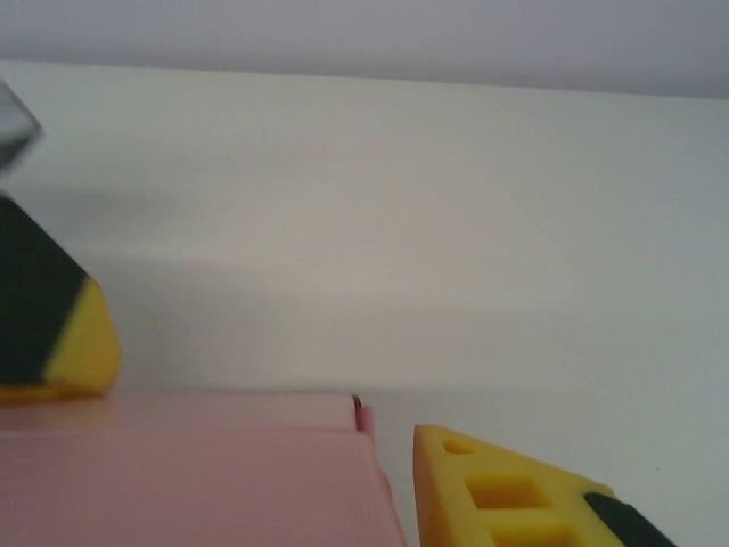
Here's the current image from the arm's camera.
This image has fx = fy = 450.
Looking at the point at (689,409) and the point at (18,189), what sits nearer the lens is the point at (689,409).
Weighing the point at (368,138) against the point at (417,50) for camera distance, the nearer is the point at (368,138).
The point at (146,243) sits 28.5 cm from the camera.
The point at (115,37) lies at roughly 49.4 cm from the camera.
The point at (469,56) lies at roughly 48.5 cm from the camera.
